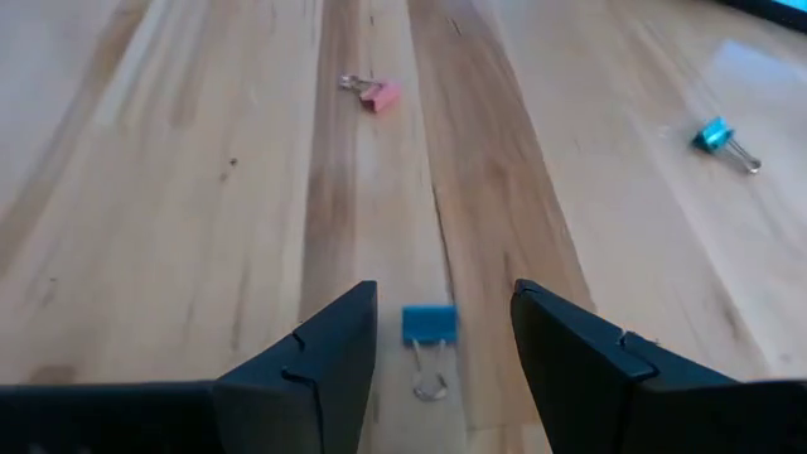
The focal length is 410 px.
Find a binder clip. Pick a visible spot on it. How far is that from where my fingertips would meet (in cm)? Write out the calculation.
Where the fingertips would meet: at (452, 298), depth ≈ 10.9 cm
Binder clip: at (715, 143), depth ≈ 15.8 cm
Ahead = object depth − fingertip depth = 15.8 − 10.9 = 4.9 cm
Right of the fingertips ≈ 10.6 cm
Down from the fingertips ≈ -5.1 cm
Straight-line distance = √(ahead² + right² + down²) = √(4.9² + 10.6² + (-5.1)²) = 12.7 cm
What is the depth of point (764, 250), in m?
0.135
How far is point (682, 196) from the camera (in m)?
0.148
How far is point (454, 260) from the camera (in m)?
0.130
